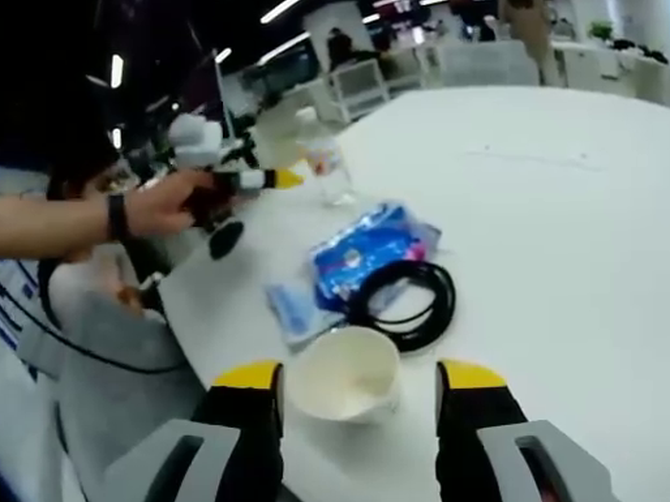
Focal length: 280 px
Input: Determine the vector, in cm, from the camera's origin to the paper cup, with components along x right, y up, z backward.
Output: [-0.7, -12.3, -22.4]
Input: pos of the bottle relative to cam, x right, y up, z backward, in cm
Output: [-5.0, 15.4, -42.0]
